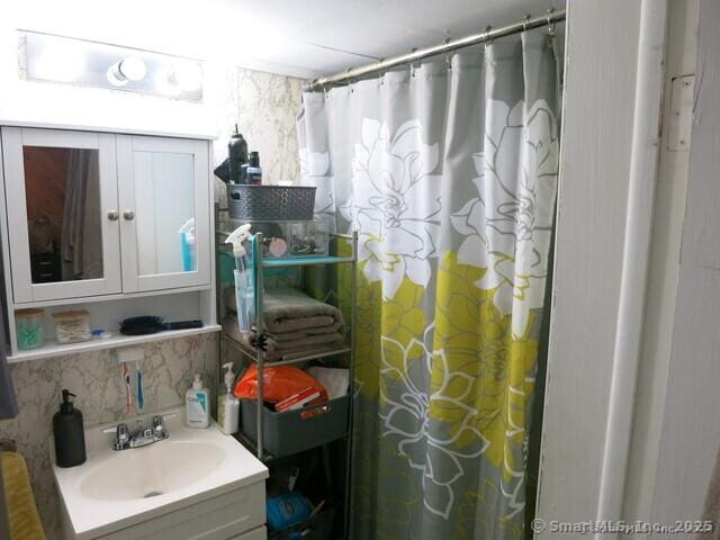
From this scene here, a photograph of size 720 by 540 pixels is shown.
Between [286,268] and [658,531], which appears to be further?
[286,268]

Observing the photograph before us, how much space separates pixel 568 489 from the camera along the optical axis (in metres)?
0.60

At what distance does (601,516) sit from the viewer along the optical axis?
1.82 ft

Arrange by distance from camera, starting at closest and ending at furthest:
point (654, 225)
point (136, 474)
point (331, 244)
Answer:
1. point (654, 225)
2. point (136, 474)
3. point (331, 244)

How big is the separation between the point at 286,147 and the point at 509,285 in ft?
3.66

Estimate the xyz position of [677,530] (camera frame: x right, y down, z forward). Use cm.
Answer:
(32, 26, 49)

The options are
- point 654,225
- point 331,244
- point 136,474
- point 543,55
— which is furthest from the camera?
point 331,244

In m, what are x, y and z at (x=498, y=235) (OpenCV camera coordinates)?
(0.41, -0.10, 1.44)

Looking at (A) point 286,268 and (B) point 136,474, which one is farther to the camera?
(A) point 286,268

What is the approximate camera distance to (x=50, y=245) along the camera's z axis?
4.71 feet

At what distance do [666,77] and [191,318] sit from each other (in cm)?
168

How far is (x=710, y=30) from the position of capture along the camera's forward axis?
45 centimetres

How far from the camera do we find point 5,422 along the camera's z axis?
155 centimetres

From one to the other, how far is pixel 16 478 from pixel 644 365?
5.50 ft

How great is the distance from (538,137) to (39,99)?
1485 mm

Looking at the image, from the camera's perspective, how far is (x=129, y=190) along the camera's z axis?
154cm

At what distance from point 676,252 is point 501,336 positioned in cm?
104

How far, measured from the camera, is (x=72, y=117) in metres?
1.57

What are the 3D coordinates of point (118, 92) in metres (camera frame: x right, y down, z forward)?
(-0.80, -0.59, 1.64)

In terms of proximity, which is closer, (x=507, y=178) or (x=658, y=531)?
(x=658, y=531)

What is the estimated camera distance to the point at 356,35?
1.57 meters

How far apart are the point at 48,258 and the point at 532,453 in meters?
1.62

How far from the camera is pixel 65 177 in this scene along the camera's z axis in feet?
4.74
